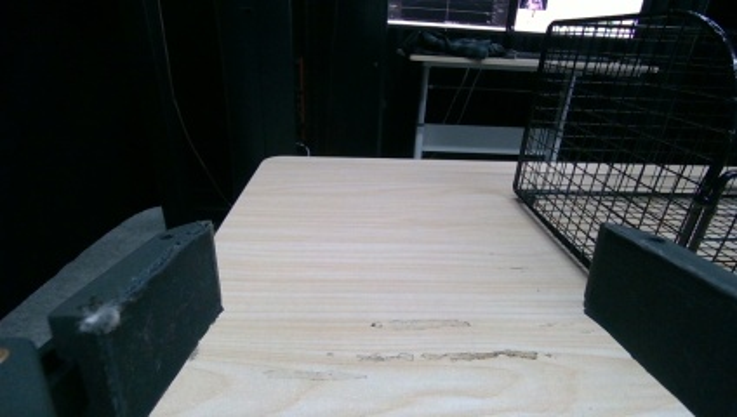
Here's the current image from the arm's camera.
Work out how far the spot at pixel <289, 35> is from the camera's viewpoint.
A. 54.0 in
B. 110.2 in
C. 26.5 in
A.
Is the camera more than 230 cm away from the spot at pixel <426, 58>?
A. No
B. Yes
A.
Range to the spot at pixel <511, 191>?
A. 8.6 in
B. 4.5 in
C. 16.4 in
C.
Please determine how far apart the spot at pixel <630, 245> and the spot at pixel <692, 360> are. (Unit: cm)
2.1 cm
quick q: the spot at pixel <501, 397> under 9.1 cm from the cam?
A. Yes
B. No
B.
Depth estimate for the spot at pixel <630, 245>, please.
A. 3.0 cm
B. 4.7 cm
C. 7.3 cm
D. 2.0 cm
C.
